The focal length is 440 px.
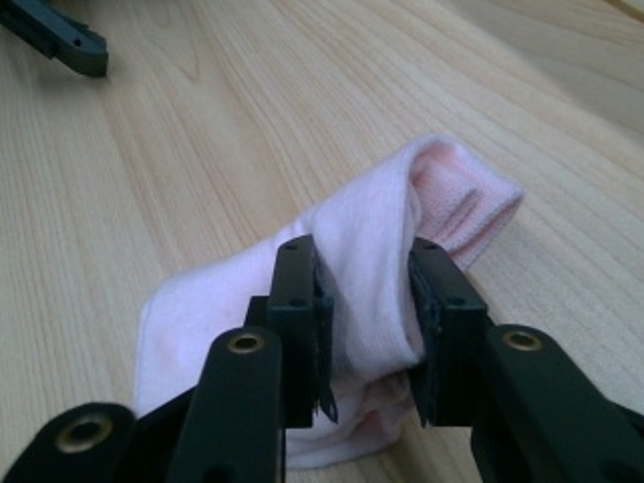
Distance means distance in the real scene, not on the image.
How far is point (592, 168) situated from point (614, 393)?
6.6 centimetres

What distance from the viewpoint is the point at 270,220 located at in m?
0.146

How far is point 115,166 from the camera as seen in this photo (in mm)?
175

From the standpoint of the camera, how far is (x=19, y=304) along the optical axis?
0.151 m

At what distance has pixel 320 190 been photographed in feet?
0.487

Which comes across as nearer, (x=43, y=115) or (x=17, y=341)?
(x=17, y=341)

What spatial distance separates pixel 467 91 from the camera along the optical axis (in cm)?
15.6

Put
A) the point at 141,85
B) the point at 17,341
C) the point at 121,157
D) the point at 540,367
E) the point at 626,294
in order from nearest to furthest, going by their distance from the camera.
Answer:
the point at 540,367
the point at 626,294
the point at 17,341
the point at 121,157
the point at 141,85

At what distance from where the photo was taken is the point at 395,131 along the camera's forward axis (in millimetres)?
154

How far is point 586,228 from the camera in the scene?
4.86 inches

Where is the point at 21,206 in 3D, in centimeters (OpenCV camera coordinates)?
(-12.1, -1.4, 17.4)

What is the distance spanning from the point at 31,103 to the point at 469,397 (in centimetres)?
23.1

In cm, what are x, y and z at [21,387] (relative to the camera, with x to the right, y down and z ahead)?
(-9.4, 4.6, 13.5)

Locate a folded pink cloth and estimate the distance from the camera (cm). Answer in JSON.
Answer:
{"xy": [367, 250], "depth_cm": 8.3}

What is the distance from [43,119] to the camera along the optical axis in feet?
0.653

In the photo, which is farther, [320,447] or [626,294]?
[626,294]

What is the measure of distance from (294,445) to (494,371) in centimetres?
4.4
